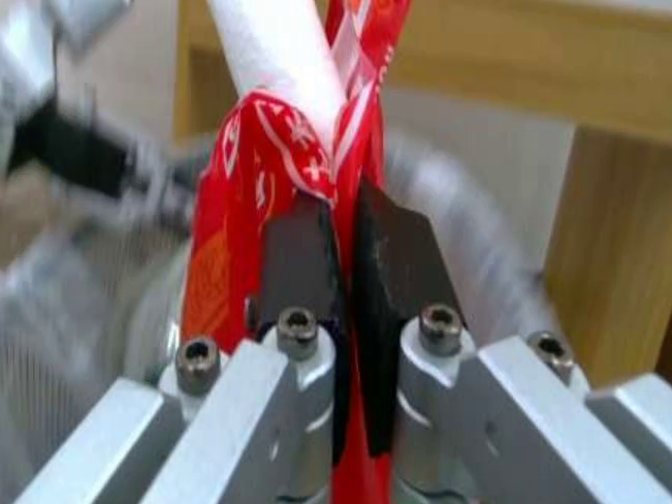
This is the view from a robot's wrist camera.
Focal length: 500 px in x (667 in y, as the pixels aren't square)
Does the point at column 475, row 280 appear deeper in the image than the point at column 454, row 8?
a: No
b: Yes
a: No
Camera-to-point at column 146, row 229 range?
a: 150 mm
b: 95 mm
c: 235 mm
c: 235 mm
How far is the point at column 73, row 296 from me, looking through this camera?
a: 227 mm
b: 139 mm
c: 85 mm
d: 371 mm
a: 227 mm
Which lies at the greater depth: the point at column 518, row 21 or the point at column 608, row 297?
a: the point at column 518, row 21
b: the point at column 608, row 297
b: the point at column 608, row 297
